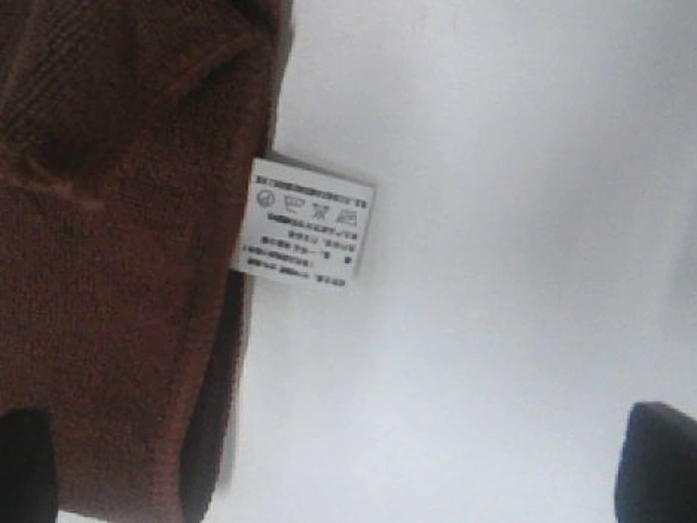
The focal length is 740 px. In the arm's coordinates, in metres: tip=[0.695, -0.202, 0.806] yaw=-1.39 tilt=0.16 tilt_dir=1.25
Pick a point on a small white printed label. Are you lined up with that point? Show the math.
Small white printed label: pixel (306, 219)
Going straight down, the gripper lands at: (363, 330)
Offset right in the picture ~ -0.012 m
Offset up in the picture ~ 0.029 m
Picture right, in the arm's axes = (cos(yaw), sin(yaw)) = (cos(-1.39), sin(-1.39)) = (0.180, -0.984)
Picture up, in the arm's axes = (-sin(yaw), cos(yaw)) = (0.984, 0.180)
Move = offset right * picture right + offset up * picture up = -0.012 * (0.180, -0.984) + 0.029 * (0.984, 0.180) = (0.026, 0.017) m
New position = tip + move = (0.695, -0.202) + (0.026, 0.017) = (0.721, -0.185) m
Length of the move = sqrt(0.026**2 + 0.017**2) = 0.031 m
Lined up (within 0.02 m)? 0.031 >= 0.02, so no
